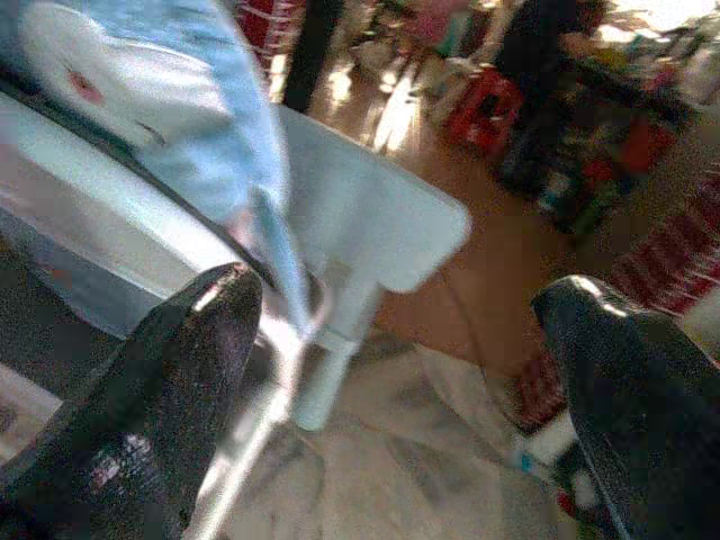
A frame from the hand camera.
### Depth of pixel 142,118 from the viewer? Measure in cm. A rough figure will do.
19 cm

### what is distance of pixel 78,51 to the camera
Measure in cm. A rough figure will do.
18 cm

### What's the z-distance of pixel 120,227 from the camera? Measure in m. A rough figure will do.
0.23 m

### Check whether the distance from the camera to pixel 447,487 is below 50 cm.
No

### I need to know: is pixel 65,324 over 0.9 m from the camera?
No

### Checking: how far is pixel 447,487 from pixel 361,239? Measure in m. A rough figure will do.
0.69 m

